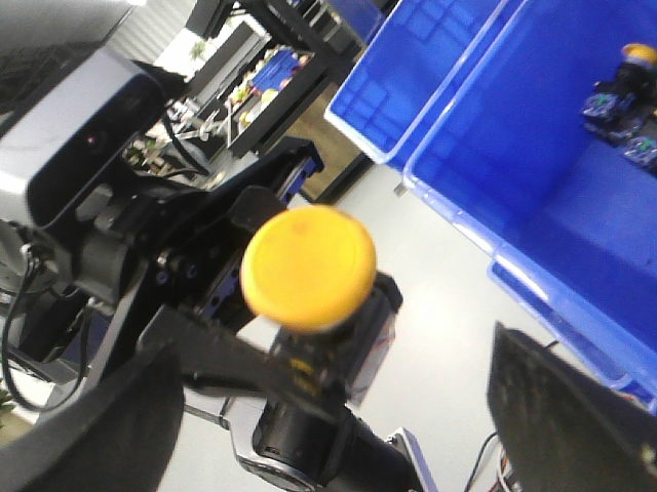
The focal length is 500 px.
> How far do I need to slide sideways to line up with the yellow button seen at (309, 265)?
left: 0.8 cm
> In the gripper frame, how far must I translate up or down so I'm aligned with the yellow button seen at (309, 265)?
up: 1.3 cm
